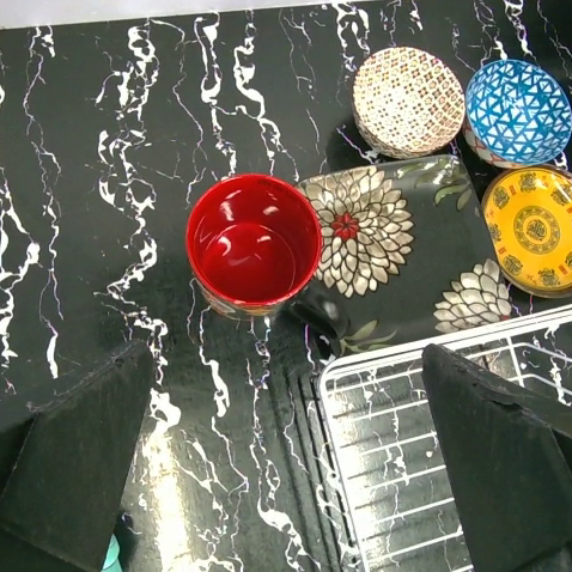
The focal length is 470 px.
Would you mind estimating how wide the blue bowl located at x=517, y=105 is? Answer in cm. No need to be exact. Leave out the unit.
10
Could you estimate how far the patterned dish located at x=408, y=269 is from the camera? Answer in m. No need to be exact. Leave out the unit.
0.48
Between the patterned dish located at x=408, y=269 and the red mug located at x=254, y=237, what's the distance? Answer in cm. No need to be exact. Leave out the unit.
16
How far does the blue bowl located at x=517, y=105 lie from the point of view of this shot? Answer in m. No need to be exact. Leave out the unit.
0.48
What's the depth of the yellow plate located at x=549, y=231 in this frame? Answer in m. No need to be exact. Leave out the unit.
0.51
